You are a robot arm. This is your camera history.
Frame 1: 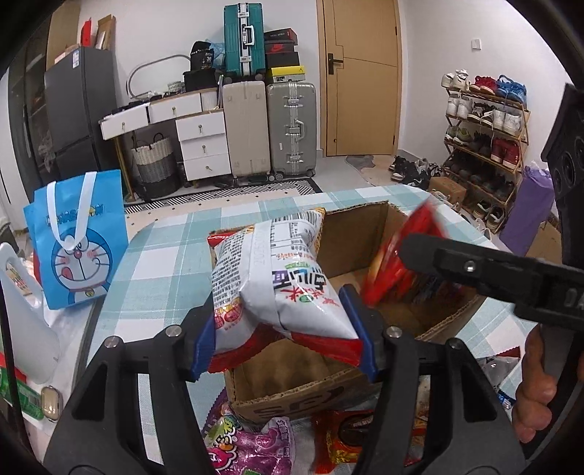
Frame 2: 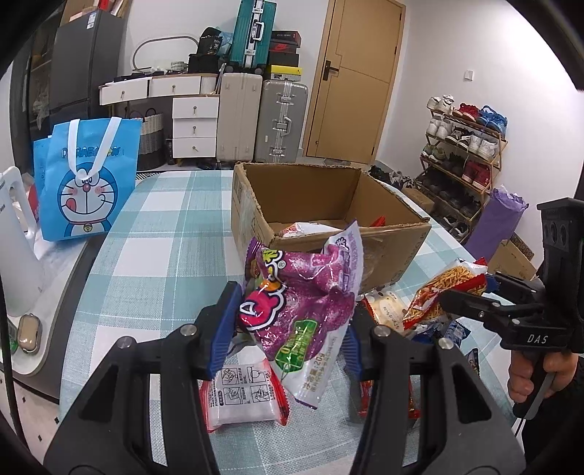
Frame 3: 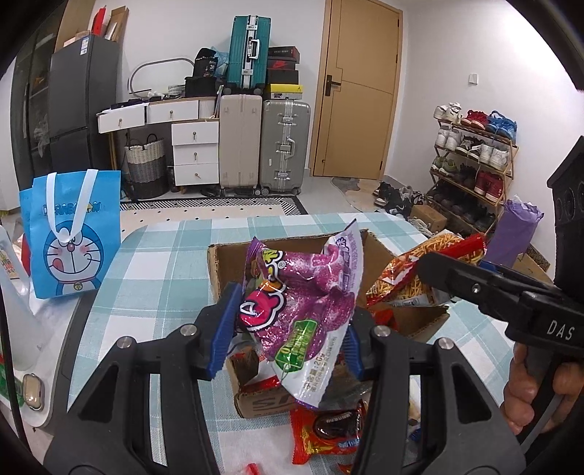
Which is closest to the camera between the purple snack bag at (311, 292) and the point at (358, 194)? the purple snack bag at (311, 292)
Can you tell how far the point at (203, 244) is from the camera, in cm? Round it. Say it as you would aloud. fifty-two centimetres
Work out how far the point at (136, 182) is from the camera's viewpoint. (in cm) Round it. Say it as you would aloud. one hundred ninety-one centimetres
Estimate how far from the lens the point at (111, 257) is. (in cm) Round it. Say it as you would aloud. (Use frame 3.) forty-six centimetres
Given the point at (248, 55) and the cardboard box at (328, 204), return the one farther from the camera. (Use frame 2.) the point at (248, 55)
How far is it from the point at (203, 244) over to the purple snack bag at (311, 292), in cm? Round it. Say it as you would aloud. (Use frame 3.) forty-five centimetres
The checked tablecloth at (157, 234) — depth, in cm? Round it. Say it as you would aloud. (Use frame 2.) thirty-eight centimetres
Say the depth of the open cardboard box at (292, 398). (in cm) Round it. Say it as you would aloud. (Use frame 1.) eleven centimetres
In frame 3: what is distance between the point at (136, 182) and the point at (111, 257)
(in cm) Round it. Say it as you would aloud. one hundred eighty-eight centimetres
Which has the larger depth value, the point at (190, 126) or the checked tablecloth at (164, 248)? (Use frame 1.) the point at (190, 126)
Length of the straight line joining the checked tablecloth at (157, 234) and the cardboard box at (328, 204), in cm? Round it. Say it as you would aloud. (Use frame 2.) thirty-five centimetres
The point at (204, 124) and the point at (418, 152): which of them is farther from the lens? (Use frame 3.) the point at (418, 152)
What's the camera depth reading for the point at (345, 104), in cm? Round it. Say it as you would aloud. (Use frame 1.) two hundred thirty-two centimetres
